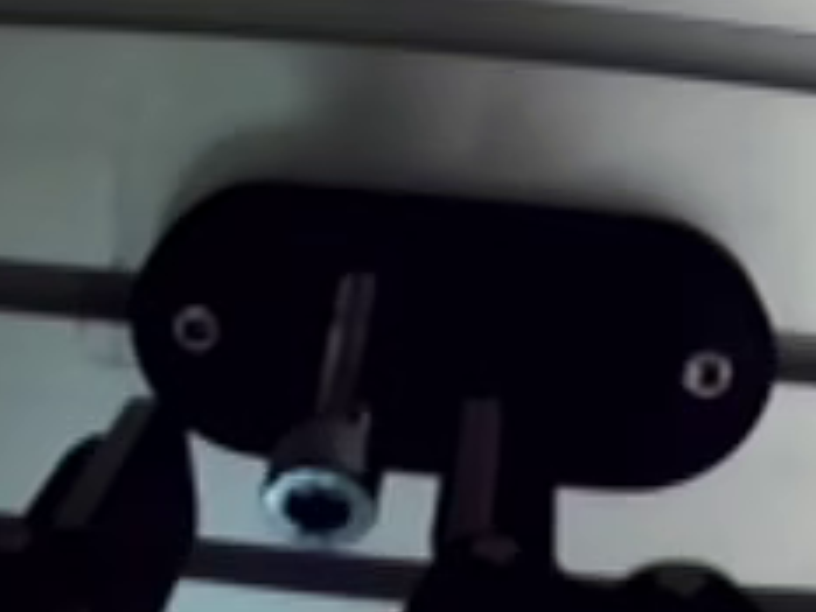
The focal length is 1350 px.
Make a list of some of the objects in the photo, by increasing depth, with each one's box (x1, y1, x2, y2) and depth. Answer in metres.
1. silver metal bolt: [263, 465, 378, 546], 0.172 m
2. black oval plate: [130, 182, 777, 490], 0.211 m
3. silver metal bolt: [172, 304, 221, 357], 0.212 m
4. silver metal bolt: [683, 350, 735, 399], 0.212 m

